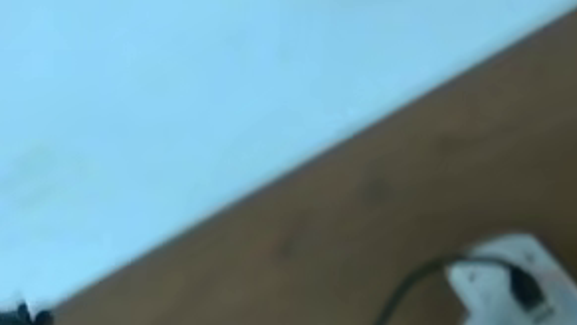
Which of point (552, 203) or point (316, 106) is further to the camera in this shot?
point (316, 106)

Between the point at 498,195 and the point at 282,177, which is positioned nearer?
the point at 498,195

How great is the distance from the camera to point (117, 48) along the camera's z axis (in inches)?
20.61

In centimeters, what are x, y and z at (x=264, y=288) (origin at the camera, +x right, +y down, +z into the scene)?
(-1.8, 10.4, 55.2)

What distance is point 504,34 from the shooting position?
2.006 ft

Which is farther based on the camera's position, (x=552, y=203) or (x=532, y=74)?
(x=532, y=74)

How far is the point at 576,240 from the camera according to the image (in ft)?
1.47

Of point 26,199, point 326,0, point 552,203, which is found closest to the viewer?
point 552,203

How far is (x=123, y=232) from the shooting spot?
63.1 cm

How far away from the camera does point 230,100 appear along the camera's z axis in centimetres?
57.6

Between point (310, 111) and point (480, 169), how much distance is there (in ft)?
0.55

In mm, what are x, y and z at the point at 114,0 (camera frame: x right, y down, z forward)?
(-133, -125, 500)

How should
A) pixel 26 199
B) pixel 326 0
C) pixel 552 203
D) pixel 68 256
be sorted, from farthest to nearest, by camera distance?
pixel 68 256 → pixel 26 199 → pixel 326 0 → pixel 552 203

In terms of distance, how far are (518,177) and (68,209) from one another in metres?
0.39

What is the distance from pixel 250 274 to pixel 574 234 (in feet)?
0.88

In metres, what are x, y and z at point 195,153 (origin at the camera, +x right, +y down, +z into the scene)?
(-0.083, -0.009, 0.601)

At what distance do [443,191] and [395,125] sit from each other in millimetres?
105

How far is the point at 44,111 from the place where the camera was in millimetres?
540

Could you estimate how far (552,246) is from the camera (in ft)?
1.49

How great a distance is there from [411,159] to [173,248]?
9.59 inches

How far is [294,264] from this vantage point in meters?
0.55

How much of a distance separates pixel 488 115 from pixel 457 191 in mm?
88

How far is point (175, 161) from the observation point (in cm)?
60.0
